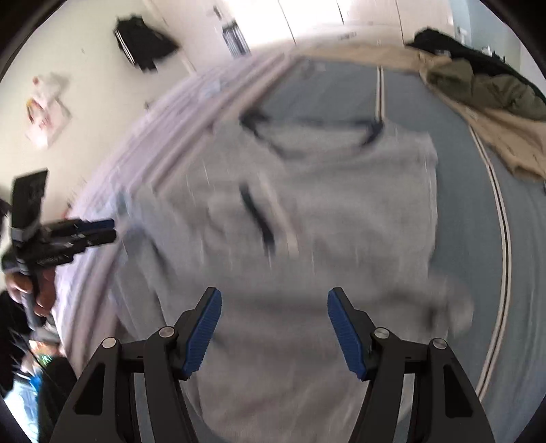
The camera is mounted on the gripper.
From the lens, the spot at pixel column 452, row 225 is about 15.5cm away.
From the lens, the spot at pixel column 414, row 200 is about 17.2cm away.
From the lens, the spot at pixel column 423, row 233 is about 15.2cm away.
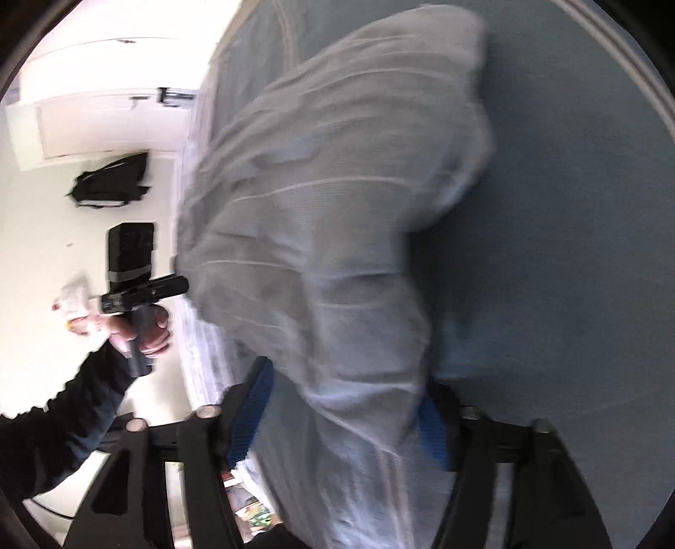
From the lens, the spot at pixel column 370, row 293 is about 8.0cm away.
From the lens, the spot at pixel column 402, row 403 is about 8.4cm away.
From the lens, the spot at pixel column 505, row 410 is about 7.9cm away.
